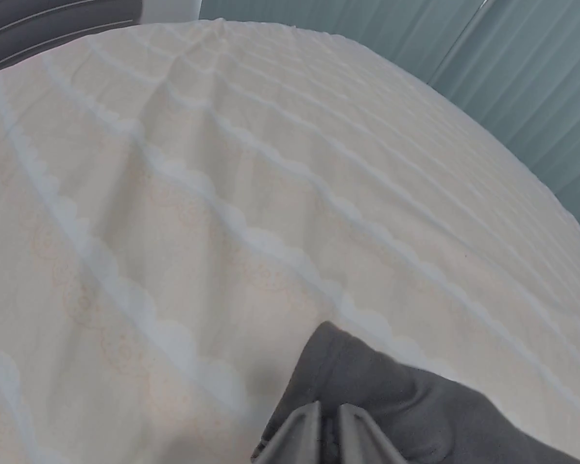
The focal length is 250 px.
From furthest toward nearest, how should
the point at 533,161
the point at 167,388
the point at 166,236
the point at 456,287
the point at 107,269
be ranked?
the point at 533,161
the point at 456,287
the point at 166,236
the point at 107,269
the point at 167,388

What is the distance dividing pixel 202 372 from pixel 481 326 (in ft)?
0.68

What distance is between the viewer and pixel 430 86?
1141 millimetres

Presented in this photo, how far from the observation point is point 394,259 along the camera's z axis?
178 millimetres

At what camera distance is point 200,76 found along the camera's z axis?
11.31 inches

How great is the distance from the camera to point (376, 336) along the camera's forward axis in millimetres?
132

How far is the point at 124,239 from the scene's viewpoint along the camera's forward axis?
0.13 m

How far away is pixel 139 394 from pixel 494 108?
159.2cm

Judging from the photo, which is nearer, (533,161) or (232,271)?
(232,271)

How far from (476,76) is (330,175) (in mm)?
1379

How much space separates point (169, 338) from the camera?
0.10 metres

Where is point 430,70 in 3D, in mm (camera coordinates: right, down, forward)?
(683, -878, 1102)

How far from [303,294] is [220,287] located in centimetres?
4.5

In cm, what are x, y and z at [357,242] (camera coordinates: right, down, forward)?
(4.8, 0.7, 17.8)

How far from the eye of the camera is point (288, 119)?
267 millimetres

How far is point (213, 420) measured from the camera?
0.09 meters

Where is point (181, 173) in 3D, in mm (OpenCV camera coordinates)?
(-74, -41, 171)

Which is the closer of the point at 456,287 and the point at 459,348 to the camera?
the point at 459,348

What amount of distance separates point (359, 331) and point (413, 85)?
2.910 feet

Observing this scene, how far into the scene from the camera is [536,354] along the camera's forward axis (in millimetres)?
158

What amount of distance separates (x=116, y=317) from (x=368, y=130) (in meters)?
0.33

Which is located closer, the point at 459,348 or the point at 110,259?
the point at 110,259

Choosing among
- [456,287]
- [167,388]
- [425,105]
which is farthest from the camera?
[425,105]
